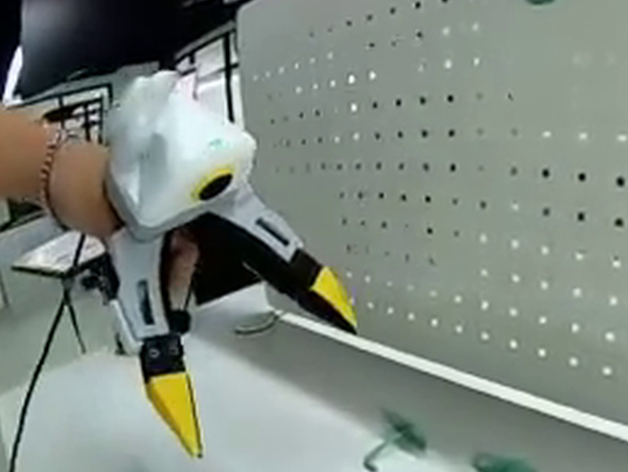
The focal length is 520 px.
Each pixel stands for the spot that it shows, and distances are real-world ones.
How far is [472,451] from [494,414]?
0.161 ft

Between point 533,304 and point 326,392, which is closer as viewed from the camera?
point 533,304

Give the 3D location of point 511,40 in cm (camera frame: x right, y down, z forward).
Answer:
(12.0, -13.5, 30.9)

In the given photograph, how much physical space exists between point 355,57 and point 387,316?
9.21 inches

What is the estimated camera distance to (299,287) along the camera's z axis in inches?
13.65

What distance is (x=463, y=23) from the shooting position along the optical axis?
0.337 meters

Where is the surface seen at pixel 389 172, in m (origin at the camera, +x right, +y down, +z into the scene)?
(0.060, -0.053, 0.424)

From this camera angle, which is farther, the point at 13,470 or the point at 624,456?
the point at 13,470

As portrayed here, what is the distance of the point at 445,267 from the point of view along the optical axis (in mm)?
396

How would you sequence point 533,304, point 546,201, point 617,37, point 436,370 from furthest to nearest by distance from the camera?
1. point 436,370
2. point 533,304
3. point 546,201
4. point 617,37

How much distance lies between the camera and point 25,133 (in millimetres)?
308

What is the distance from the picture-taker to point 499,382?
1.228 ft

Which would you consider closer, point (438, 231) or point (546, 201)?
point (546, 201)

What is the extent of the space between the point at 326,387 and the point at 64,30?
0.862 metres

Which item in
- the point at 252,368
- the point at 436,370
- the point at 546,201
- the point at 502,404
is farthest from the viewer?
the point at 252,368

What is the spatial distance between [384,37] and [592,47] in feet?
0.570

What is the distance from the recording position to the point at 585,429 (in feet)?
1.019

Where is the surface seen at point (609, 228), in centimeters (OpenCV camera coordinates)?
(17.7, -1.1, 28.0)

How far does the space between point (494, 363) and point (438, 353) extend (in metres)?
0.058

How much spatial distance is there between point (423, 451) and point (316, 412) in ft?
0.348

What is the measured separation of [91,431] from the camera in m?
0.424

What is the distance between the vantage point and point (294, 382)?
17.91 inches

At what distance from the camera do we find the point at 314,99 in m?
0.482
